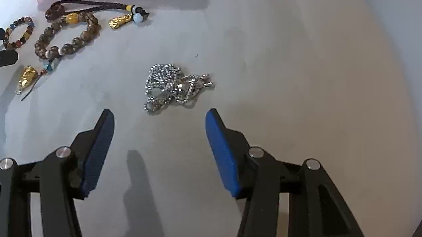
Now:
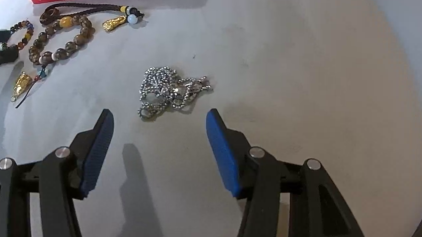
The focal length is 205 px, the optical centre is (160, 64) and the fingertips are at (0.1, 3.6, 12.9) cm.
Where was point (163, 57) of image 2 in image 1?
[168, 55]
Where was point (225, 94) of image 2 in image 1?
[225, 93]
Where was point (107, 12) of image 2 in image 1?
[113, 10]
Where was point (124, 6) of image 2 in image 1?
[130, 5]
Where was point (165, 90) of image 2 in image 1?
[169, 86]
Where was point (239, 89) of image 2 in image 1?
[238, 87]
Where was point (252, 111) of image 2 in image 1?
[250, 108]
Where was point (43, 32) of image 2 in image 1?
[49, 27]
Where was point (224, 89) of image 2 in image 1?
[225, 88]
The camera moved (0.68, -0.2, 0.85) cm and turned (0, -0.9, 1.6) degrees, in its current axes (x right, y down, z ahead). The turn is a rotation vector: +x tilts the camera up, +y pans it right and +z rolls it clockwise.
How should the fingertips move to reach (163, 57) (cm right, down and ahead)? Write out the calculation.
In image 1: (168, 55)
Lens distortion: small
Corrected for the turn = (168, 55) rotated by (0, 0.9, -1.6) degrees = (171, 55)
Shift in x = 171 - 163 = 8 px, too small to triangulate
Depth by eye: about 17.1 cm
Right of the camera = (x - centre x) * depth / focal length = (163 - 160) * 17.1 / 205 = 0.3 cm
Down from the camera = (y - centre y) * depth / focal length = (57 - 64) * 17.1 / 205 = -0.6 cm
Offset = (right, down, depth) - fingertips = (0.3, -0.6, 17.1) - (0.1, 3.6, 12.9) = (0.2, -4.2, 4.2) cm
Would closing now pinch that exact spot? no
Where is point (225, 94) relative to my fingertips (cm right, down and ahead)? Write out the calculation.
In image 1: (225, 93)
Lens distortion: small
Corrected for the turn = (225, 93) rotated by (0, 0.9, -1.6) degrees = (229, 91)
Shift in x = 229 - 225 = 4 px, too small to triangulate
Depth by eye: about 14.2 cm
Right of the camera: about 4.7 cm
Down from the camera: about 2.2 cm
Offset = (right, down, depth) - fingertips = (4.7, 2.2, 14.2) - (0.1, 3.6, 12.9) = (4.6, -1.4, 1.3) cm
Would closing now pinch that exact spot? no
